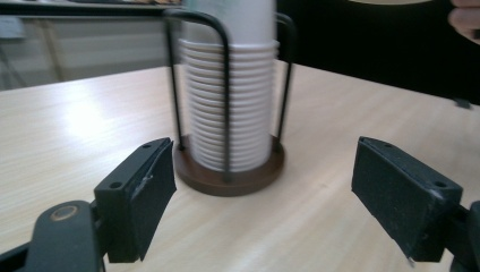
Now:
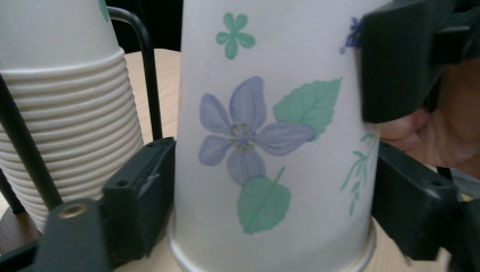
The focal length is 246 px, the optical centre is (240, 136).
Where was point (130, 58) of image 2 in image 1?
hidden
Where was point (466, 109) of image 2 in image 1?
out of view
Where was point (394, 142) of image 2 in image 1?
out of view
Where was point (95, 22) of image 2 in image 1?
[271, 18]
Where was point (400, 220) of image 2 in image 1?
on the gripper
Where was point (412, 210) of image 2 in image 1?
on the gripper
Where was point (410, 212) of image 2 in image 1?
on the gripper
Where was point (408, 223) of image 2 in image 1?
on the gripper
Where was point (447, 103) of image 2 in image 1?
out of view
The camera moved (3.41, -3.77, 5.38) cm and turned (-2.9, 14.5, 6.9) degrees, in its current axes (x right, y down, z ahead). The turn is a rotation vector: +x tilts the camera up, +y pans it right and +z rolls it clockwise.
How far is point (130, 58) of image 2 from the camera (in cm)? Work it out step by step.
Same point in image 1: hidden, so can't triangulate
Depth ~ 55.5 cm
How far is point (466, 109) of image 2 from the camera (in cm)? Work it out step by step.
Same point in image 1: out of view, so can't triangulate
Depth ~ 13.8 cm
